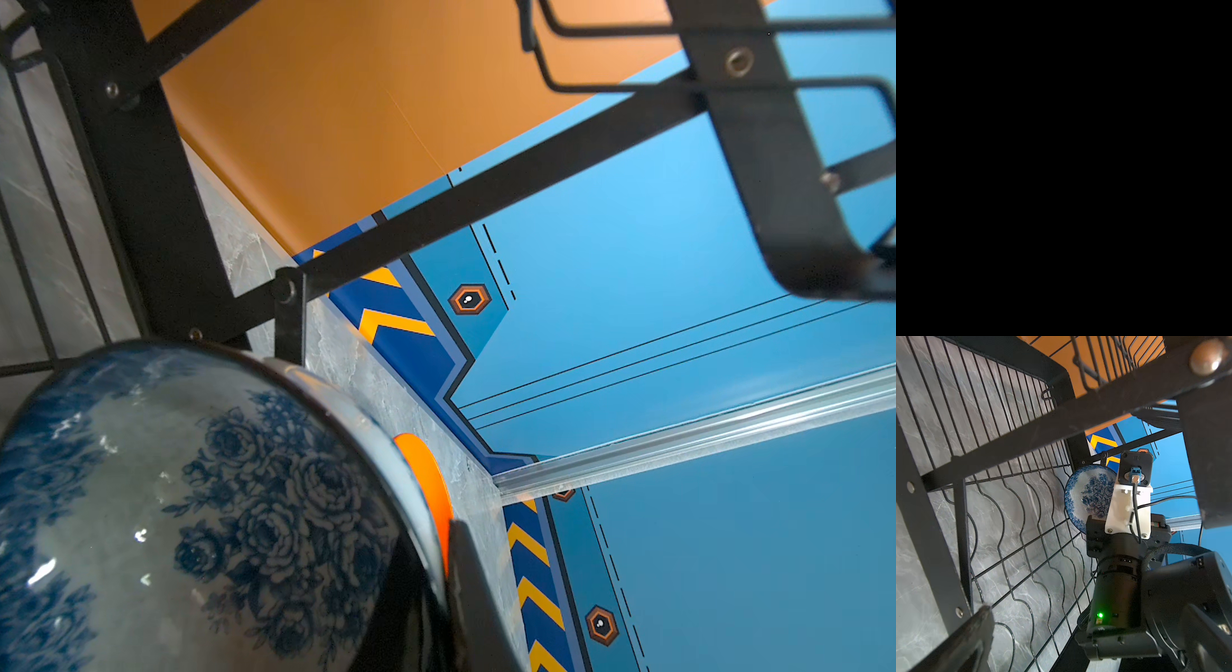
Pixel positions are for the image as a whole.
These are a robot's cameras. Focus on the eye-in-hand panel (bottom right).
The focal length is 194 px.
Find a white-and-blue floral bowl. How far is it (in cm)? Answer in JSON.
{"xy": [1085, 491], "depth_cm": 36.6}
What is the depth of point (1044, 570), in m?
0.314
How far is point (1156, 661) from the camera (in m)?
0.166
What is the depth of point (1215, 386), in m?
0.068
